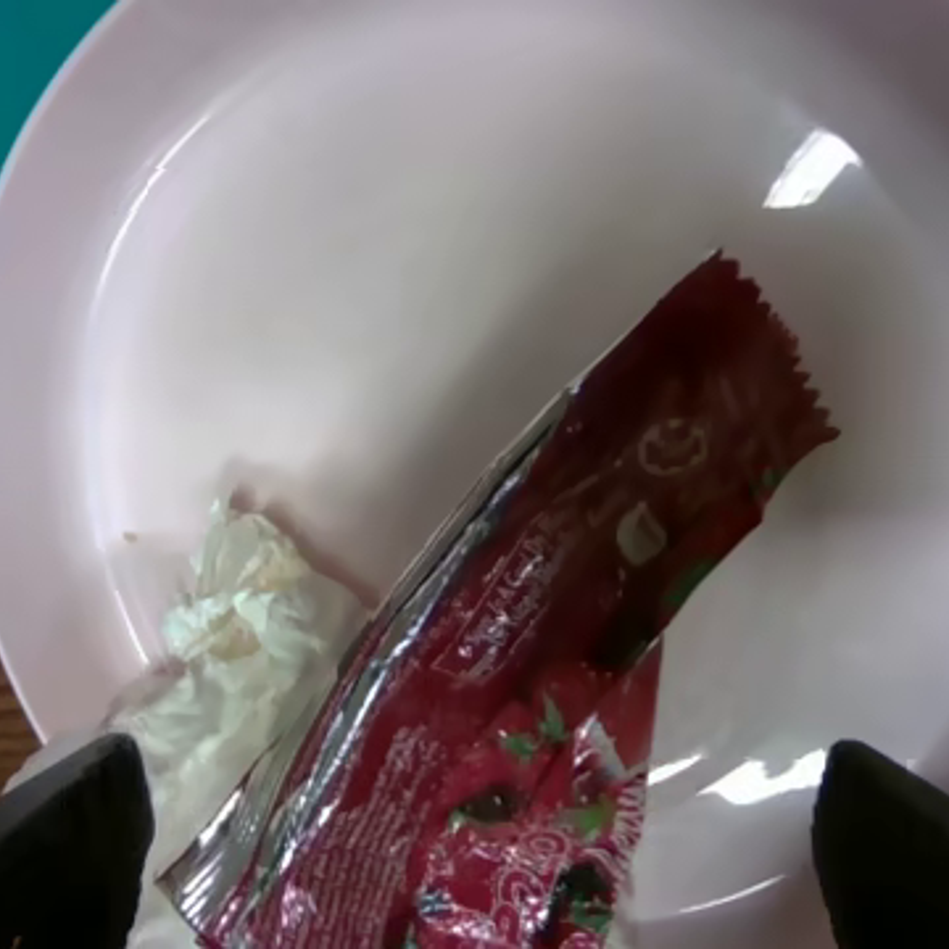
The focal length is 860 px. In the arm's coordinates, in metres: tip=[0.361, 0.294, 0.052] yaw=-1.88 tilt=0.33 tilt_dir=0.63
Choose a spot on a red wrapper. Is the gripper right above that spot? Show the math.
Red wrapper: pixel (446, 839)
Where the gripper would land: (522, 690)
Offset right in the image ≈ -0.011 m
Offset up in the image ≈ -0.025 m
Image right, in the arm's axes = (cos(yaw), sin(yaw)) = (cos(-1.88), sin(-1.88)) = (-0.304, -0.953)
Image up, in the arm's axes = (-sin(yaw), cos(yaw)) = (0.953, -0.304)
Move = offset right · image right + offset up · image up = -0.011 · (-0.304, -0.953) + (-0.025) · (0.953, -0.304) = (-0.020, 0.018) m
Goal = tip + move = (0.361, 0.294) + (-0.020, 0.018) = (0.341, 0.312) m
Length of the move = √((-0.020)² + 0.018²) = 0.027 m
Lined up (within 0.02 m)? 0.027 ≥ 0.02, so no
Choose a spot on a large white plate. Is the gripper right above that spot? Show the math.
Large white plate: pixel (354, 201)
Where the gripper would land: (522, 690)
Offset right in the image ≈ -0.037 m
Offset up in the image ≈ 0.067 m
Image right, in the arm's axes = (cos(yaw), sin(yaw)) = (cos(-1.88), sin(-1.88)) = (-0.304, -0.953)
Image up, in the arm's axes = (-sin(yaw), cos(yaw)) = (0.953, -0.304)
Move = offset right · image right + offset up · image up = -0.037 · (-0.304, -0.953) + 0.067 · (0.953, -0.304) = (0.075, 0.015) m
Goal = tip + move = (0.361, 0.294) + (0.075, 0.015) = (0.436, 0.309) m
Length of the move = √(0.075² + 0.015²) = 0.076 m
Lined up (within 0.02 m)? 0.076 ≥ 0.02, so no
